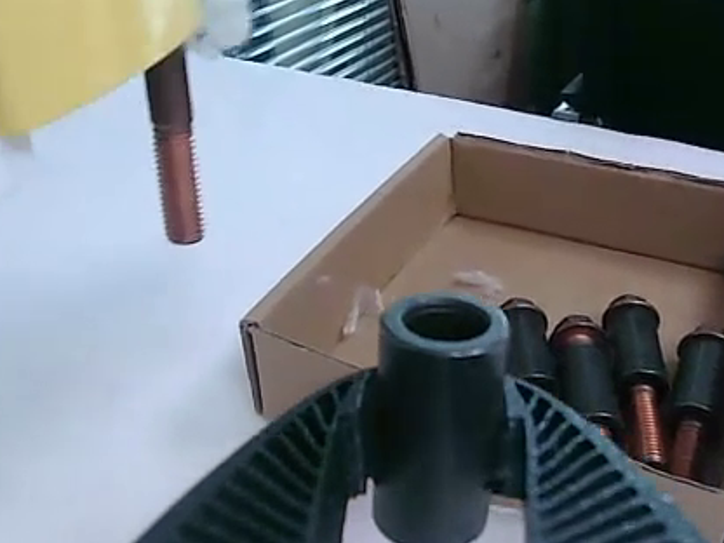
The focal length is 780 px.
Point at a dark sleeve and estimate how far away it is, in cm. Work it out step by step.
Pixel: (439, 416)
Edges: (371, 416), (506, 429)
Span in the image = sqrt((506 - 371)**2 + (429 - 416)**2) = 136 px
True span ~ 2.2 cm
Depth = focal length * true span / span in the image = 780 * 2.2 / 136 = 12.6 cm
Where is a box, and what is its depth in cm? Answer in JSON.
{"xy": [308, 328], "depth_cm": 27.3}
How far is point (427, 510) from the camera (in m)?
0.125
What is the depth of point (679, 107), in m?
0.670
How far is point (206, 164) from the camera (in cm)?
41.9
